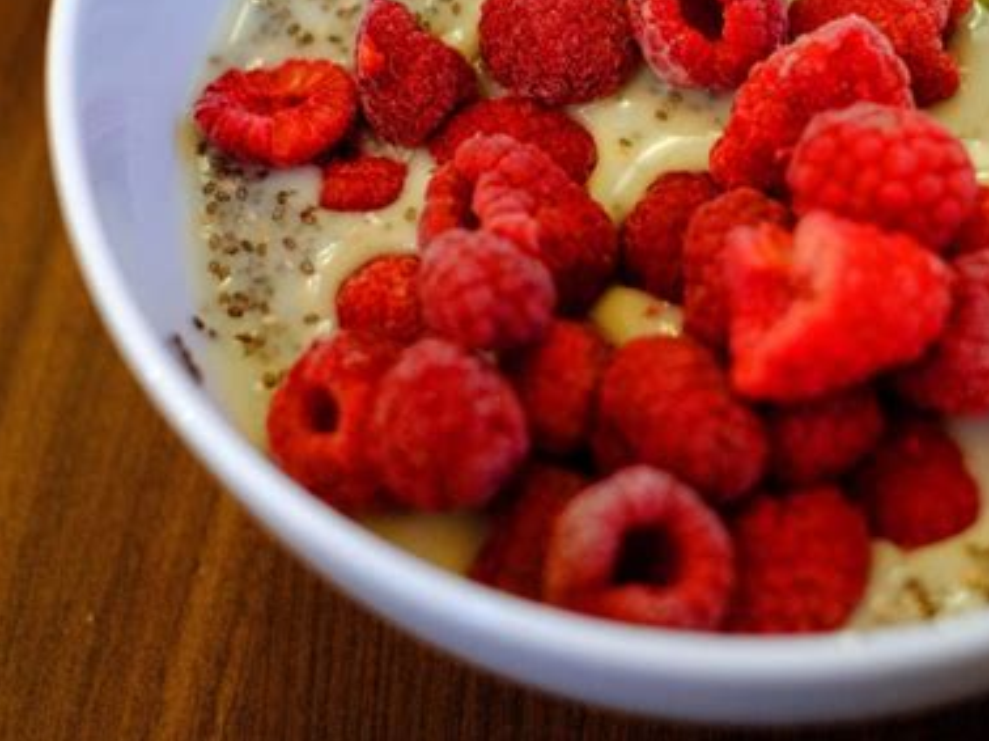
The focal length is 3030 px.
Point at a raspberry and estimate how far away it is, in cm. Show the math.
Location: (828, 305)
Endpoints: (731, 328), (948, 278)
Apparent size = √((948 - 731)² + (328 - 278)²) = 223 px
Actual size ≈ 2.2 cm
Depth = focal length × actual size / apparent size = 3030 × 2.2 / 223 = 29.9 cm
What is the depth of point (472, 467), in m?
0.30
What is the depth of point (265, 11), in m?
0.37
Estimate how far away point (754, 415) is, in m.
0.31
